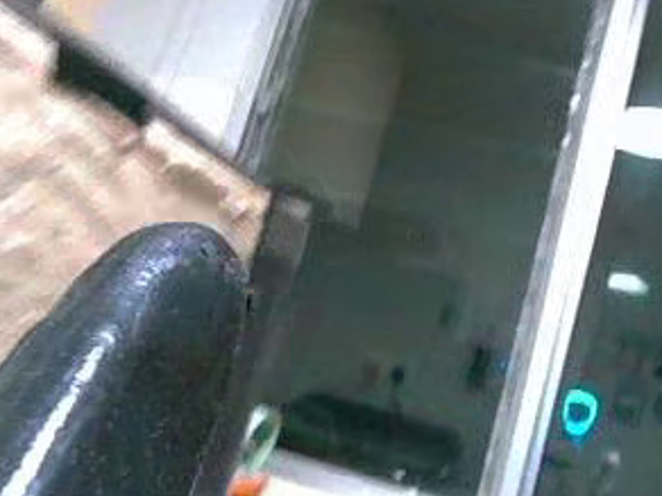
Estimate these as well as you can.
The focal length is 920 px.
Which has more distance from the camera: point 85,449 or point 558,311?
Point 558,311

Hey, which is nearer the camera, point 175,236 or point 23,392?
Point 23,392

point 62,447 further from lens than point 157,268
No

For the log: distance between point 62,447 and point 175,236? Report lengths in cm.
3.2 cm

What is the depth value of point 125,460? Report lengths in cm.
7.3 cm

